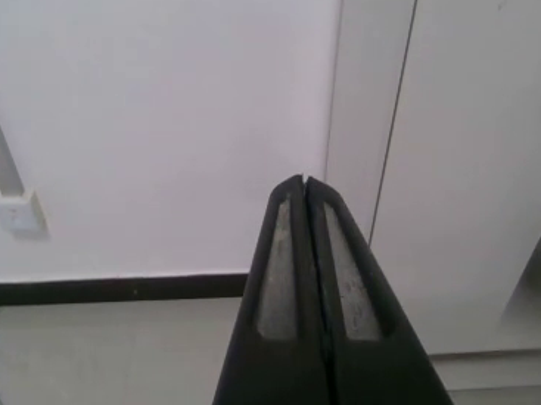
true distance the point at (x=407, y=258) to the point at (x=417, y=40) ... 28.6 cm
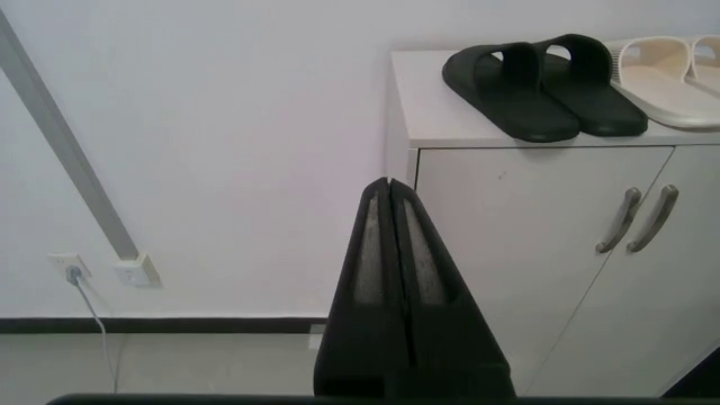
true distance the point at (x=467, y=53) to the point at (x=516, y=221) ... 18.3 cm
